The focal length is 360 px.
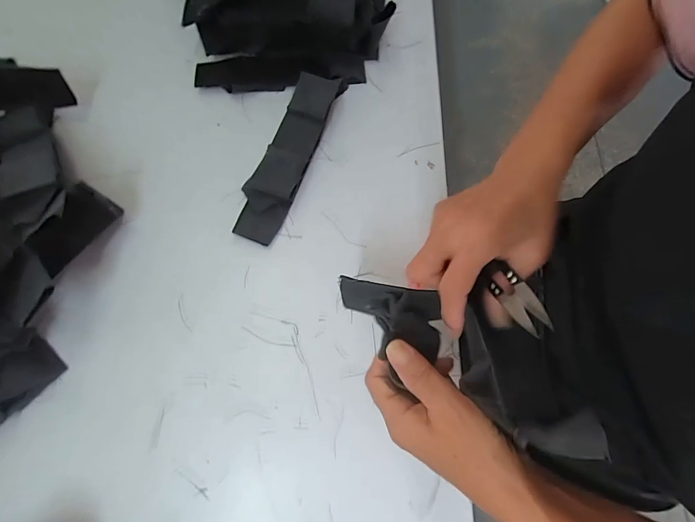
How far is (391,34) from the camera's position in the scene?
1.438ft

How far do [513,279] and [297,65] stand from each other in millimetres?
350

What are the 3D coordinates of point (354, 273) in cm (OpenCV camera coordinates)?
(0.7, 1.3, 36.4)

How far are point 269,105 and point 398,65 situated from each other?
170 mm

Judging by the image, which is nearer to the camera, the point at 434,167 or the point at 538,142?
the point at 538,142

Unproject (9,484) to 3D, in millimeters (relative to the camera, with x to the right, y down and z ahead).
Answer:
(-292, 193, 311)

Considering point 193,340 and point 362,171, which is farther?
point 362,171

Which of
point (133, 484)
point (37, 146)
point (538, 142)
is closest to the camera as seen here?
point (538, 142)

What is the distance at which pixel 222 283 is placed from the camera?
1.179 ft

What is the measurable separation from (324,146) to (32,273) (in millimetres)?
297

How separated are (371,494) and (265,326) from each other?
0.567 ft

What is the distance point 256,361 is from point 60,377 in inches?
7.14

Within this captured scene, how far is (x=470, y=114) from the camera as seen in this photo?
1.349m

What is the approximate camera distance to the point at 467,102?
4.398ft

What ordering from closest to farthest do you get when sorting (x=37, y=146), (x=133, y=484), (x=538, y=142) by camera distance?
(x=538, y=142) < (x=133, y=484) < (x=37, y=146)

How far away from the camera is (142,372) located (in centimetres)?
33.5

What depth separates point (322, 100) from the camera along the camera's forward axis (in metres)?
0.397

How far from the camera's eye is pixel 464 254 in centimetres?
22.8

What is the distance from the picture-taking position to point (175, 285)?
0.356 meters

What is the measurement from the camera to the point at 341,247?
0.372 metres

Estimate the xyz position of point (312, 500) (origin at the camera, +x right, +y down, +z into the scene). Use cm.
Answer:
(-3.0, 20.4, 30.6)

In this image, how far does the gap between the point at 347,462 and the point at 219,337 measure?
163 mm
